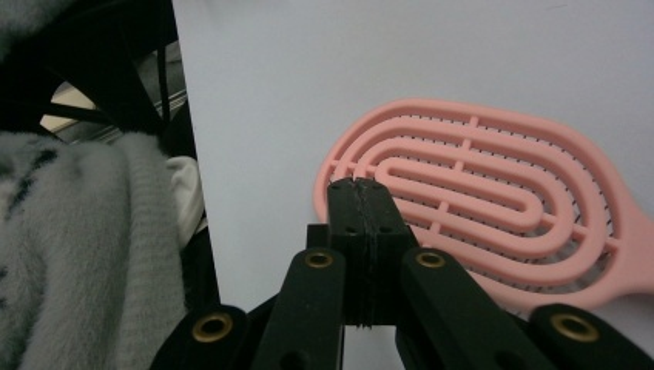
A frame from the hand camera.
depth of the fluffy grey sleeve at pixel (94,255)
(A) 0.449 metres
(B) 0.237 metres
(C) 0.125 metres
(B)

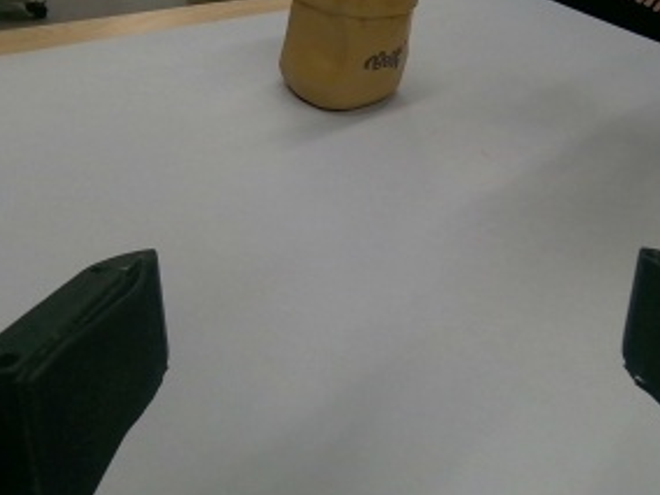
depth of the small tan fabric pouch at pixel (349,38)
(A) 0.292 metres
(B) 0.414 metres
(A)

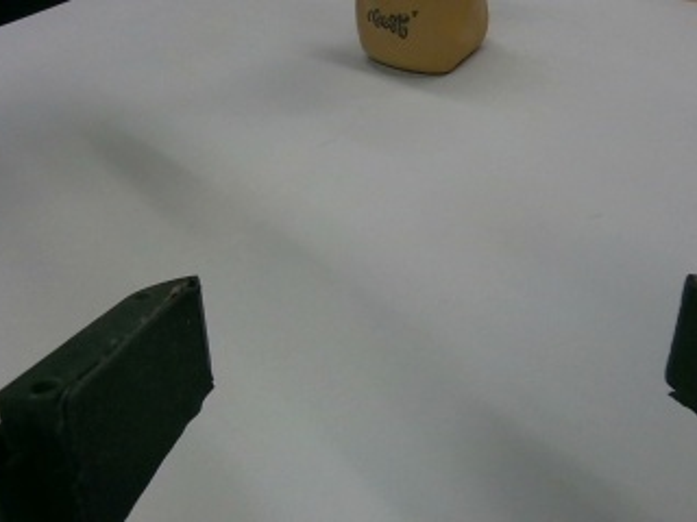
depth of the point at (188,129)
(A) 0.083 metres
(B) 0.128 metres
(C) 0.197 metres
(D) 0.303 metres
(D)

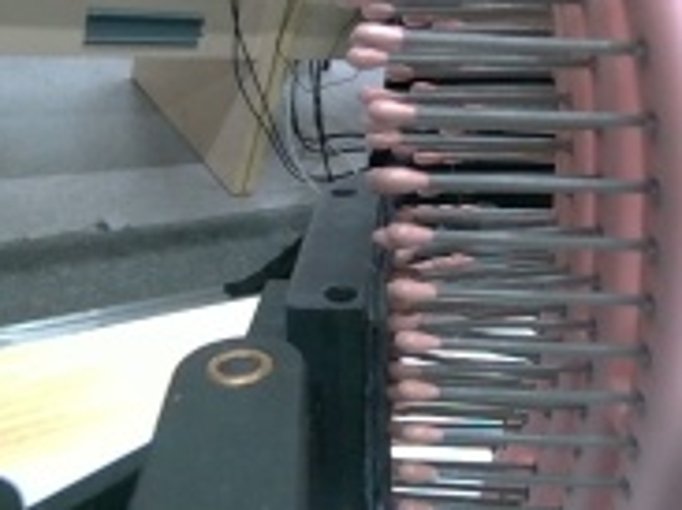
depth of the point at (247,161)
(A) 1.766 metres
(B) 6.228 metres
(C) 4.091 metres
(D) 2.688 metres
(A)

